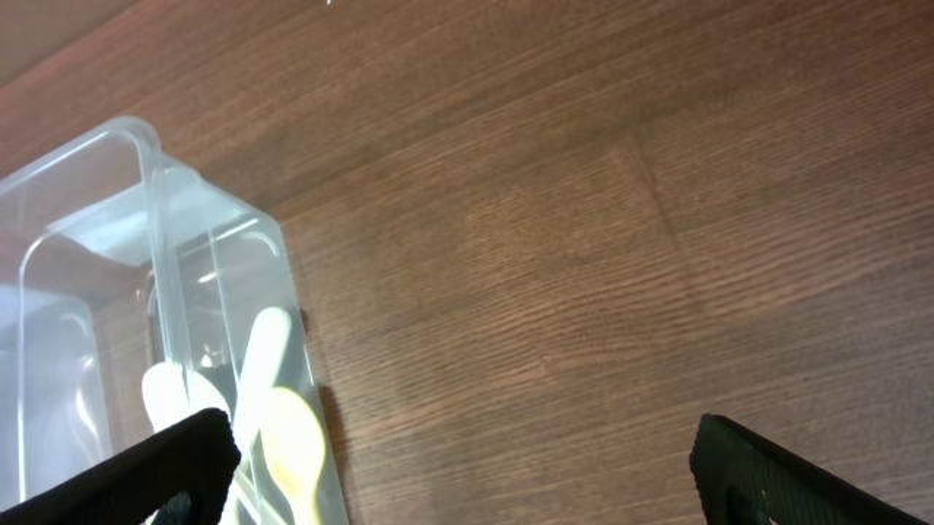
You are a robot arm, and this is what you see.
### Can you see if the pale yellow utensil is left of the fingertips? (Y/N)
Y

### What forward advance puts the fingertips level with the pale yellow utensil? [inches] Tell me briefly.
Something like 4.2 inches.

